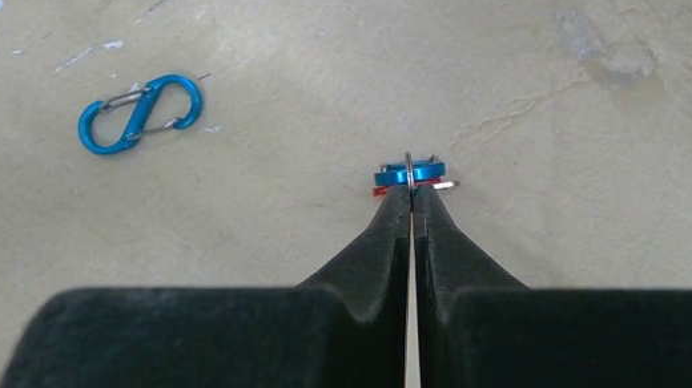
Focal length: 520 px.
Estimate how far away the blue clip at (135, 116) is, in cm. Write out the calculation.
Physical span ≈ 5.2 cm
Edges: (80, 137), (200, 92)
Span in the image = √((200 − 80)² + (137 − 92)²) = 128 px
Depth = focal length × physical span / span in the image = 520 × 5.2 / 128 = 21.1 cm
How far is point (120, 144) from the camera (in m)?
0.209
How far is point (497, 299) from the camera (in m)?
0.034
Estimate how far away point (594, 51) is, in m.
0.211
